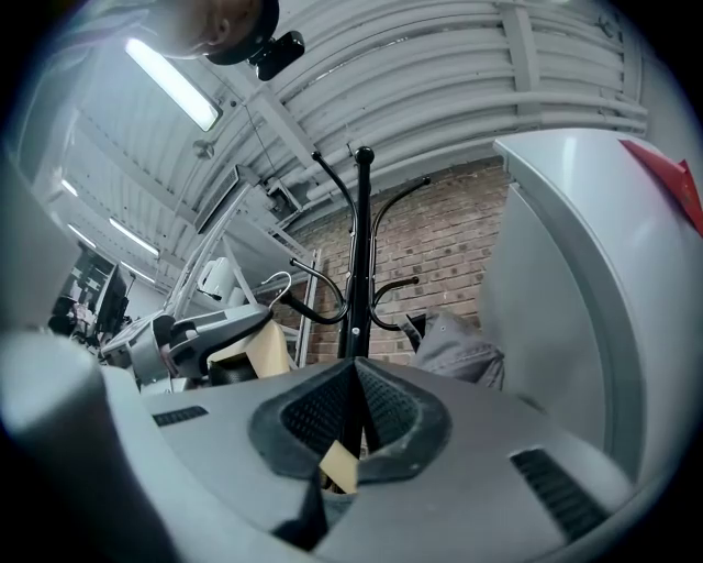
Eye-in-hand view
1. Next: point 403,350 or point 322,239, which is closer to the camera?
Pretty sure it's point 403,350.
2. Next: point 394,266 or point 244,139, which is closer to the camera?
Pretty sure it's point 394,266.
3. If you measured straight from point 464,148 to point 401,214 with a ruler, what would you get?
65.4 centimetres
4. Find the depth of point 464,148.
That's 81.5 centimetres.
5. How far is point 401,214 from me, looking through this camera?
Close to 101.5 centimetres.
